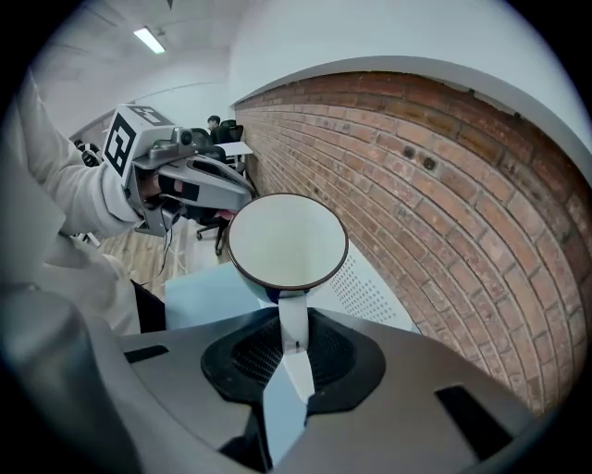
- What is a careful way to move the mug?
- Grip it firmly and keep it upright.
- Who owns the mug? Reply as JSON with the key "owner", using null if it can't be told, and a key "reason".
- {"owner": null, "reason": "The photo doesn't show who owns it."}
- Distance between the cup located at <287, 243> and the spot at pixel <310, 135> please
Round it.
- 83 cm.
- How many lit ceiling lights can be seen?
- One
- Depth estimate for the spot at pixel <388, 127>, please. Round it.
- 33 cm.
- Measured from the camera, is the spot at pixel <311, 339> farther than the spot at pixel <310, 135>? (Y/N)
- N.
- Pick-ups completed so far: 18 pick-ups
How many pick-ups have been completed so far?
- 18 pick-ups
